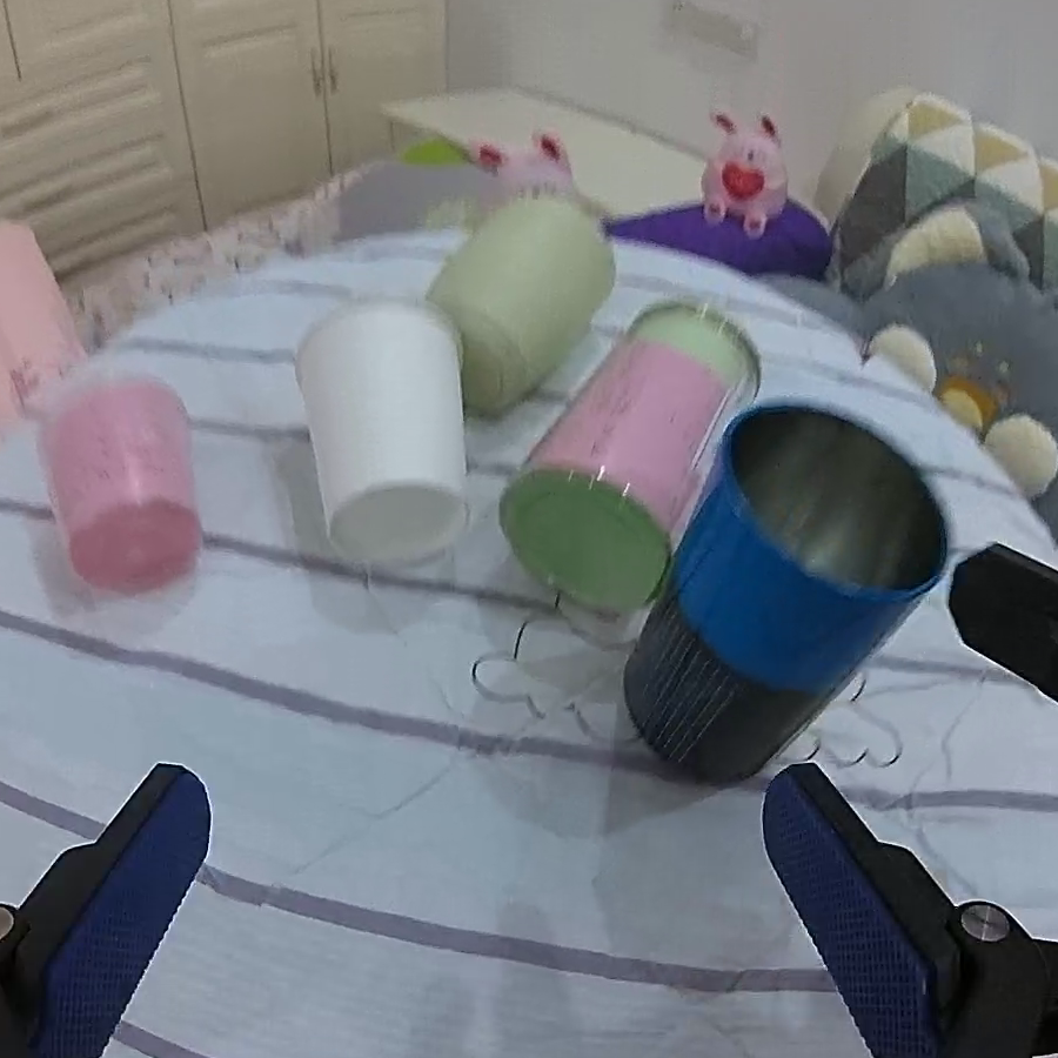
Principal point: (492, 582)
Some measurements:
Estimate where the grey plush toy is relative to the camera in 3D, returning x, y, z in m with axes x forward, y left, z up.
(0.598, -0.625, 0.214)
